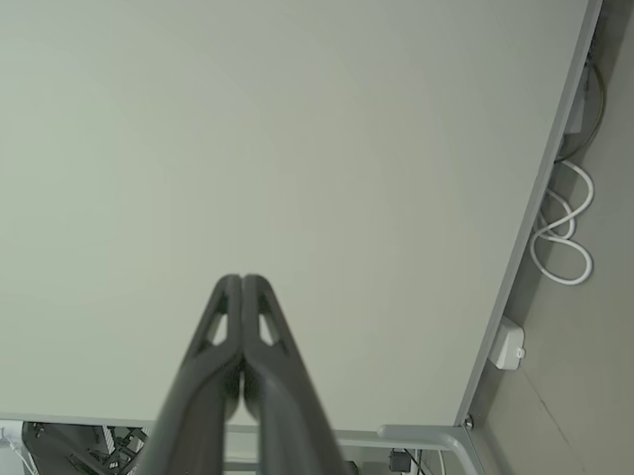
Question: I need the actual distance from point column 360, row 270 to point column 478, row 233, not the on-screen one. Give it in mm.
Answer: Around 210 millimeters.

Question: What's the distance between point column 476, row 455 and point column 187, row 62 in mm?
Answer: Around 945 millimeters.

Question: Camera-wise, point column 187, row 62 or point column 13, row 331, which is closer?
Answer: Point column 187, row 62.

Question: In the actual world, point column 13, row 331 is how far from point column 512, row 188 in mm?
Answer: Around 964 millimeters.

